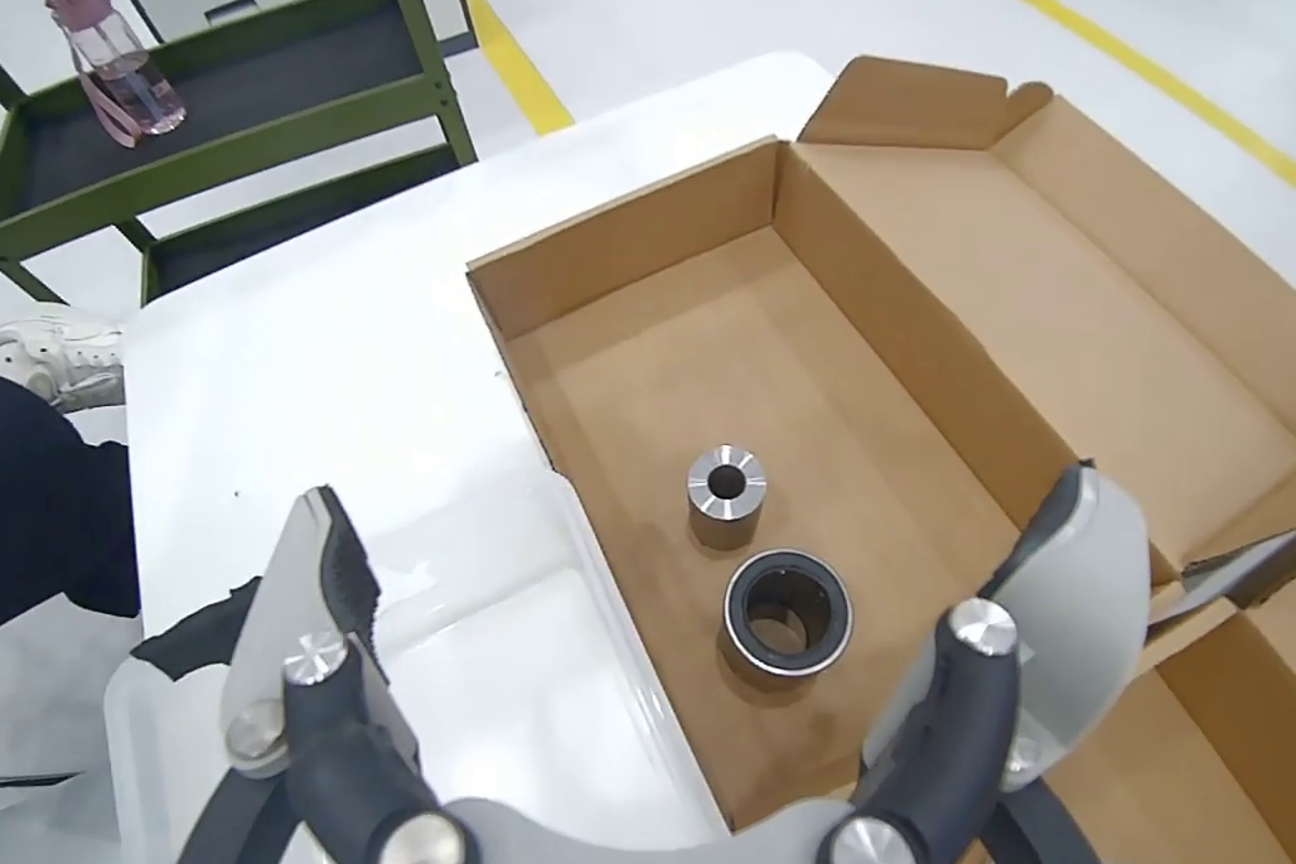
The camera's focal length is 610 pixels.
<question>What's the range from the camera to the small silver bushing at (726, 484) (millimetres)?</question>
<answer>Its depth is about 296 mm.</answer>
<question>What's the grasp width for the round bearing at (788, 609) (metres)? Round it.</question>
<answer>Just about 0.05 m.</answer>
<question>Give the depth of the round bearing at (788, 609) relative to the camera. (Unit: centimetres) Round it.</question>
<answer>28 cm.</answer>
